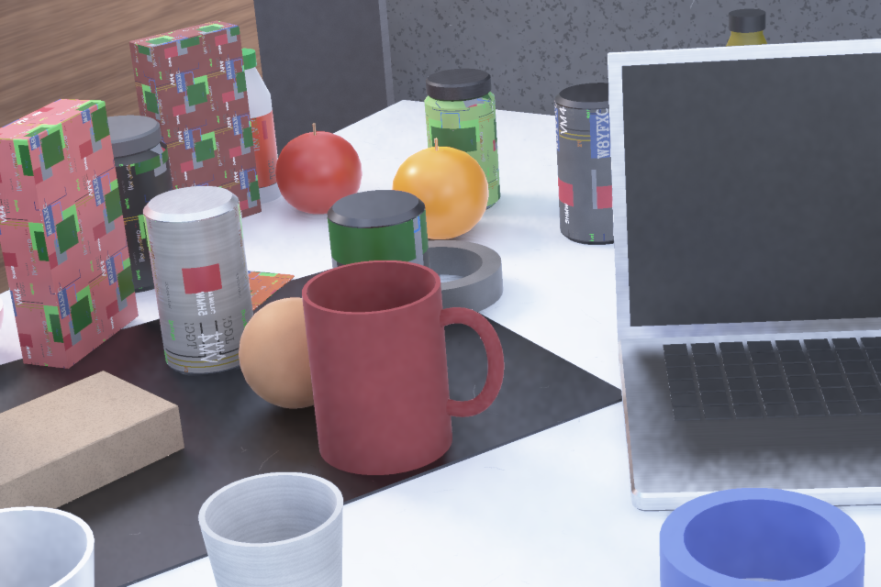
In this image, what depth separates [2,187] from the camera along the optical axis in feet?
3.555

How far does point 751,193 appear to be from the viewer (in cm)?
105.9

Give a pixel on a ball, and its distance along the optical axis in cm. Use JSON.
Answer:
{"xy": [278, 354], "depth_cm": 100.0}

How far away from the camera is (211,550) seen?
72.1 centimetres

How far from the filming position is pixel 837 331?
3.515 feet

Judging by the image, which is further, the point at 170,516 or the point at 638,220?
the point at 638,220

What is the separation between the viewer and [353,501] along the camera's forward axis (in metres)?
0.928

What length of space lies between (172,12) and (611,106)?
79.8 cm

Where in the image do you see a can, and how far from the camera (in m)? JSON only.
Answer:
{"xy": [199, 278], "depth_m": 1.066}

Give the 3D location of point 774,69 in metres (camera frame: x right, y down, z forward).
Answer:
(0.223, -0.150, 1.043)

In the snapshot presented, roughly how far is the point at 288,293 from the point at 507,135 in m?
0.434

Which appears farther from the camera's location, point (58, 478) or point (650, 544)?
point (58, 478)

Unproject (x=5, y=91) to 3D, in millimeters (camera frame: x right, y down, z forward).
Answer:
(-427, -199, 1531)

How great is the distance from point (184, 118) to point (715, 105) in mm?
501

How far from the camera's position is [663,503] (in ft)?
2.917

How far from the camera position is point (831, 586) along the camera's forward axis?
28.79 inches

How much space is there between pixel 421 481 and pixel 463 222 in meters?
0.393

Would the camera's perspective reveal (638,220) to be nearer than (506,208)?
Yes

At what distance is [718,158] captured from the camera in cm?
105.6
